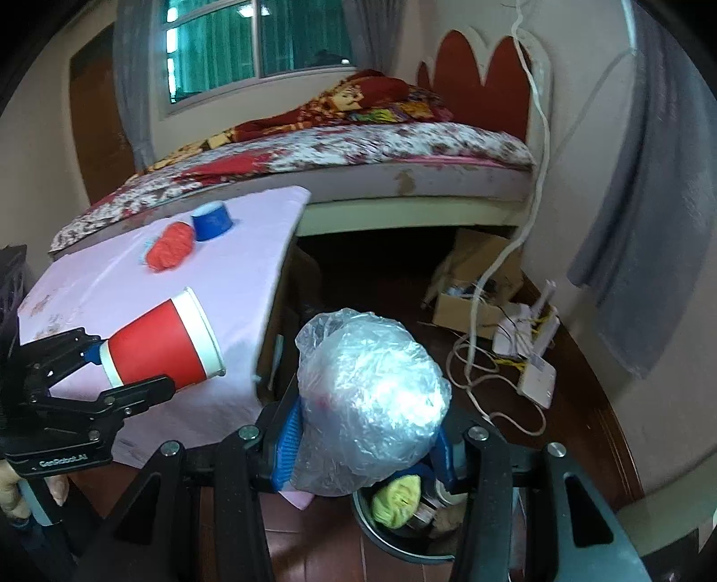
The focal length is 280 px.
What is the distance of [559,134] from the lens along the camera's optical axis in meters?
0.55

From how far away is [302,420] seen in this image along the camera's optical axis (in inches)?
3.85

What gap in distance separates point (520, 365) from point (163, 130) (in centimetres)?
271.1

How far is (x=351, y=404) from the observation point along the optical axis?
0.08 meters

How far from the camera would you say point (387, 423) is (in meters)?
0.07

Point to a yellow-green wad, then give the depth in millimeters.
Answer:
[397, 498], 395 millimeters

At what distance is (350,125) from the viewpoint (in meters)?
1.12

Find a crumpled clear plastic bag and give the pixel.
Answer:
[371, 398]

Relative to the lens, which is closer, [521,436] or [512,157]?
[521,436]

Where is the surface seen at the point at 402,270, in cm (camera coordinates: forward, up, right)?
(106.9, 14.9, 16.1)

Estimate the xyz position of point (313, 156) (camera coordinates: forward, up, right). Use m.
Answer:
(0.626, 0.392, -0.123)

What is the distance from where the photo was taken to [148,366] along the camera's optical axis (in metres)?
0.13

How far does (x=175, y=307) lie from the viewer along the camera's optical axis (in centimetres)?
14.7

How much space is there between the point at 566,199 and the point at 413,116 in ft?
2.91

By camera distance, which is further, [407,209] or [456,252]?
[456,252]

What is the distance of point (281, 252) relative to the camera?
0.37 meters

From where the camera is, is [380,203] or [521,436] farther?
[380,203]

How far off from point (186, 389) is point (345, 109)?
58.03 inches

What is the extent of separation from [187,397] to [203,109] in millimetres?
2287
